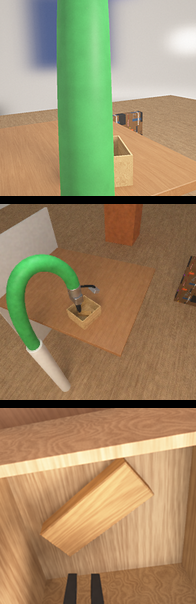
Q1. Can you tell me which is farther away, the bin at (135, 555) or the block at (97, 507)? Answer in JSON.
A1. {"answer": "bin"}

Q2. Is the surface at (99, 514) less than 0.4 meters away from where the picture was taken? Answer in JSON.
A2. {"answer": true}

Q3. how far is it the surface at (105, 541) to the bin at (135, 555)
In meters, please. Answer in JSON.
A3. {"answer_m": 0.034}

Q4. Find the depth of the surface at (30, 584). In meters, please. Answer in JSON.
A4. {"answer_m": 0.167}

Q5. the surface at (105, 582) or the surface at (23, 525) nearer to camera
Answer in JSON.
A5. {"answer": "surface at (23, 525)"}

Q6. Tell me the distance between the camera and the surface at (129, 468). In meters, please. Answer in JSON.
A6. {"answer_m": 0.136}

